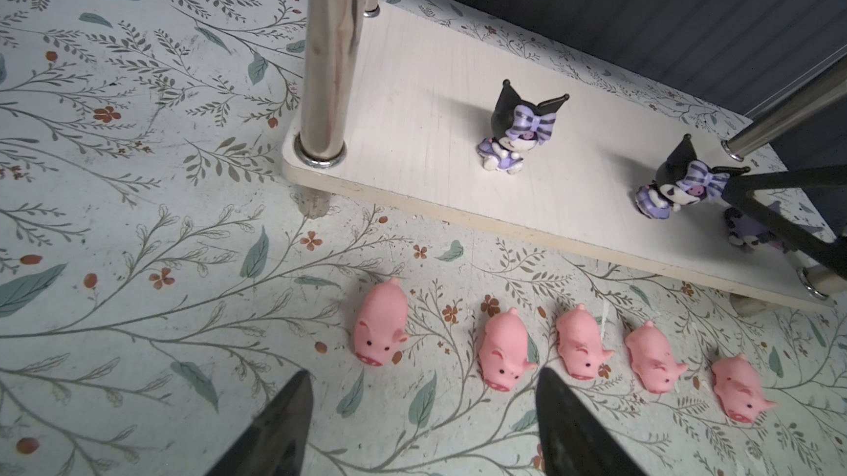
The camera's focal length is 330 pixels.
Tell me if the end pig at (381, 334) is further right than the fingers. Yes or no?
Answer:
No.
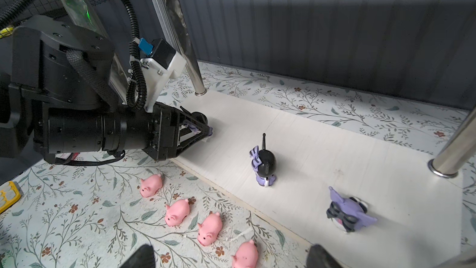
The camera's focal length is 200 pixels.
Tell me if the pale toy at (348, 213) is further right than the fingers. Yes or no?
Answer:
Yes.
